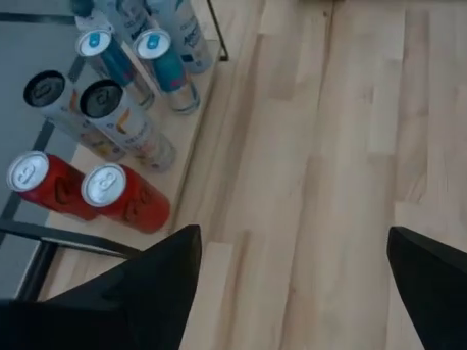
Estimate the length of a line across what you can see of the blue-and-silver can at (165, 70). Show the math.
True span ≈ 13.6 cm
Endpoints: (146, 32), (187, 114)
Span in pixels = √((187 − 146)² + (114 − 32)²) = 92 px
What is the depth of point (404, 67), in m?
0.584
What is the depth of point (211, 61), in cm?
57.7
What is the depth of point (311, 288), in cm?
46.9
